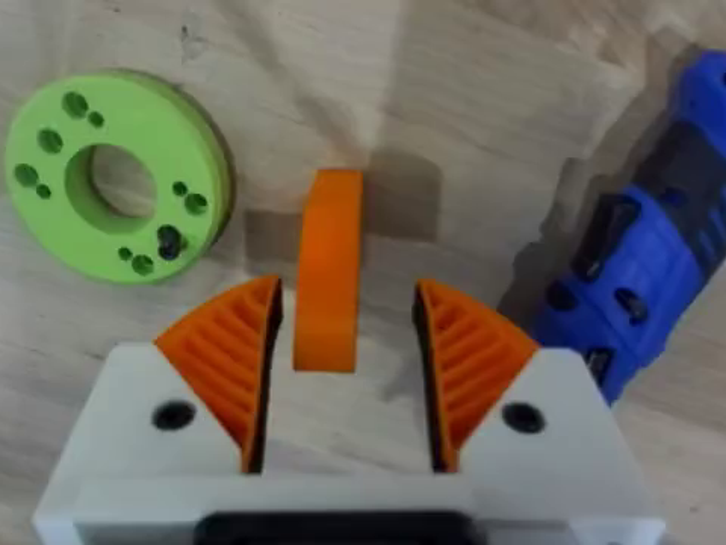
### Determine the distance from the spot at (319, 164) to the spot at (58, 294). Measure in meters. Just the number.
0.147

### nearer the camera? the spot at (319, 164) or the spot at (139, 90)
spot at (139, 90)

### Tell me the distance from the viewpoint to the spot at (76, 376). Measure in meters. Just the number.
0.289

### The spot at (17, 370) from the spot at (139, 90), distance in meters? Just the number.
0.179

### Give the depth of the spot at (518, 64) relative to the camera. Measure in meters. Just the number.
0.216

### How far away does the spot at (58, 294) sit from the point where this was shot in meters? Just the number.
0.266

